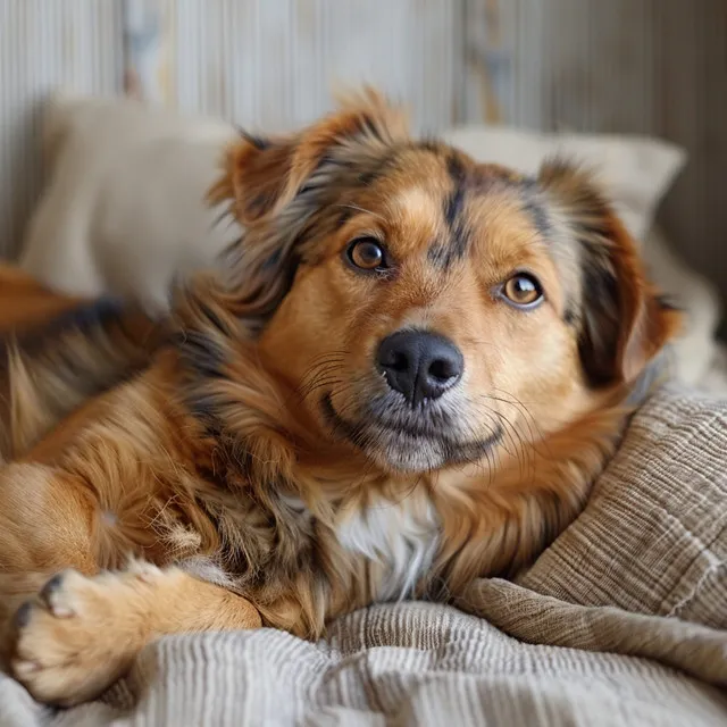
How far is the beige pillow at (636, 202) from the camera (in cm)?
79.3
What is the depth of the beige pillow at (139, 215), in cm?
77.6
